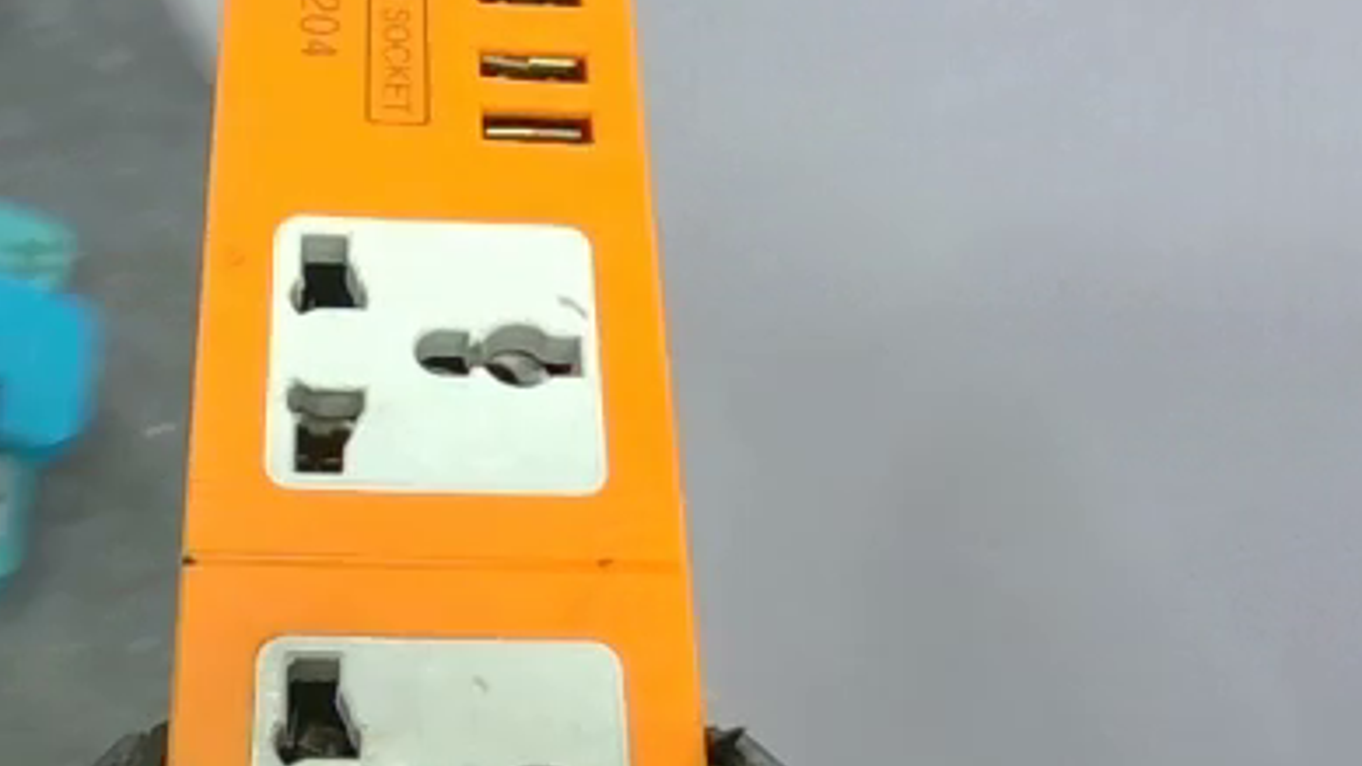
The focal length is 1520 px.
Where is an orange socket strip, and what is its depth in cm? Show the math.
Position in the image: (439, 519)
Edge pixels: (183, 535), (684, 535)
Apparent size = 684 − 183 = 501 px
Physical size ≈ 4.7 cm
Distance from the camera = focal length × physical size ÷ apparent size = 1520 × 4.7 ÷ 501 = 14.3 cm
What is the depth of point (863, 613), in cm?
58.6
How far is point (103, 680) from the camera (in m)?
0.551
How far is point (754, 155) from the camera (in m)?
0.550
